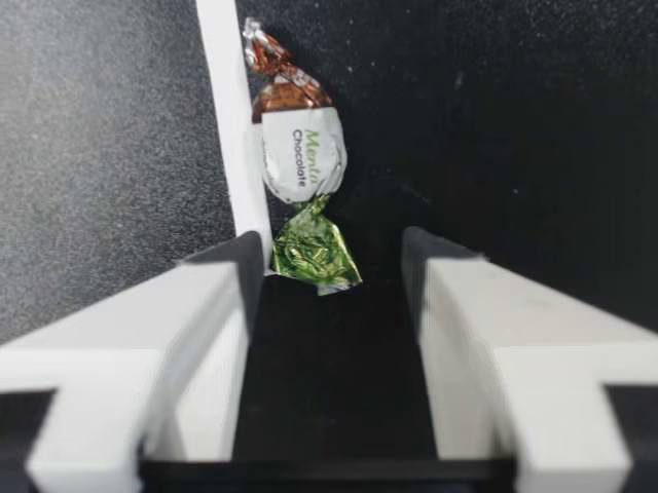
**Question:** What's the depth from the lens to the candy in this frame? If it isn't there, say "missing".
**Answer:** About 14.7 cm from the camera.

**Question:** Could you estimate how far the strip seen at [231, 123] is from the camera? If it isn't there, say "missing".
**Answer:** 15.6 cm or so.

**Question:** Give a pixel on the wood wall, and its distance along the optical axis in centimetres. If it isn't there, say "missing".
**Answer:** missing

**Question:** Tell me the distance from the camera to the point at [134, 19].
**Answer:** 15.2 cm or so.

